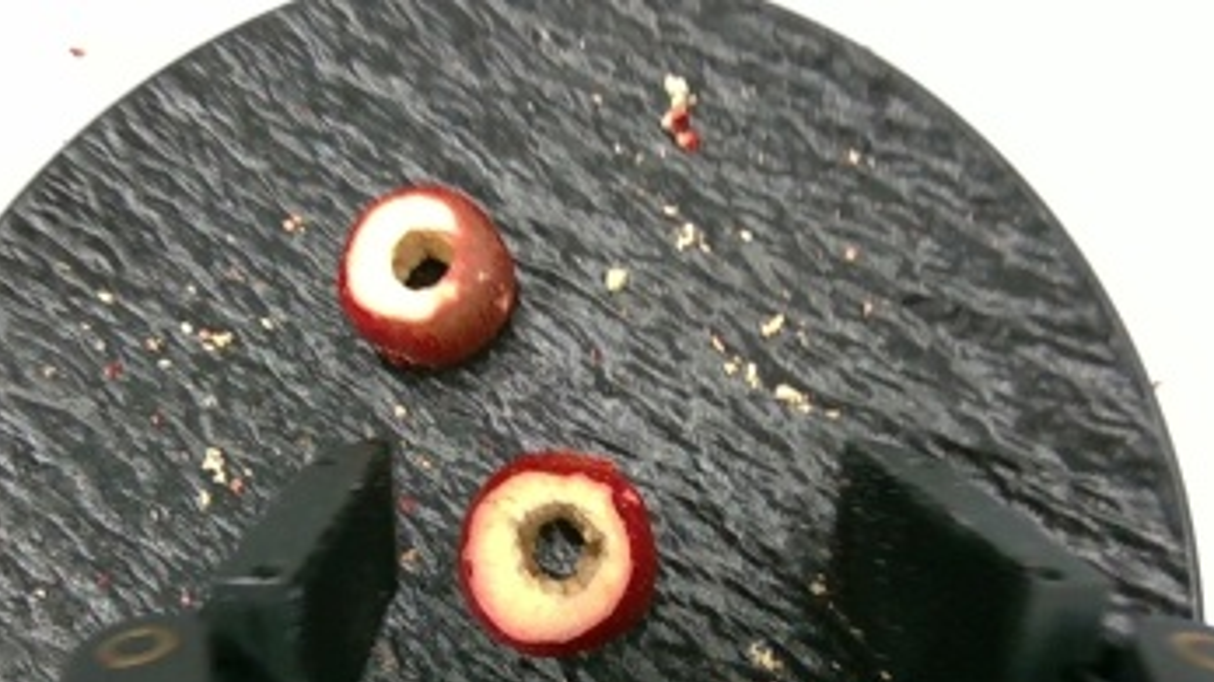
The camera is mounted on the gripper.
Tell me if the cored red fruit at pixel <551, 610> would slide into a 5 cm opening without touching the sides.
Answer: Yep
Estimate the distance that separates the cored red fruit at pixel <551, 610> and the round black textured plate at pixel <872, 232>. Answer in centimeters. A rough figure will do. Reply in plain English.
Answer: The real-world distance between the cored red fruit at pixel <551, 610> and the round black textured plate at pixel <872, 232> is approximately 8 cm.
